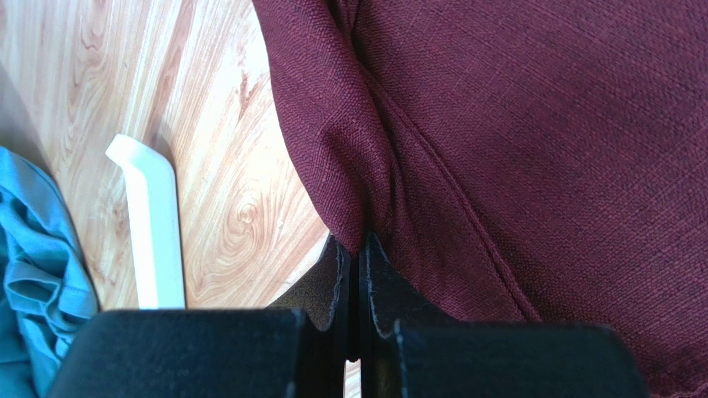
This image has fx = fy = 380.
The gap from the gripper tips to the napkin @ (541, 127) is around 8 centimetres.
